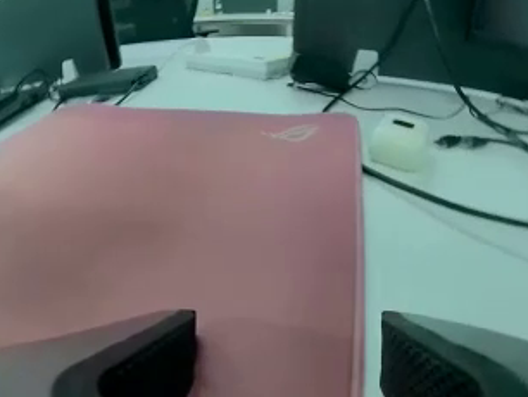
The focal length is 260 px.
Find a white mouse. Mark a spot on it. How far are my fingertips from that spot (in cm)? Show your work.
Where the fingertips would meet: at (270, 306), depth ≈ 10.7 cm
White mouse: at (401, 147), depth ≈ 20.7 cm
Forward = object depth − fingertip depth = 20.7 − 10.7 = 10.0 cm
Right of the fingertips ≈ 10.3 cm
Down from the fingertips ≈ -8.4 cm
Distance = √(forward² + right² + down²) = √(10.0² + 10.3² + (-8.4)²) = 16.6 cm
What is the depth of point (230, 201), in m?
0.183
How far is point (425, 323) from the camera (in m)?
0.073
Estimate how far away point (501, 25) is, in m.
0.236
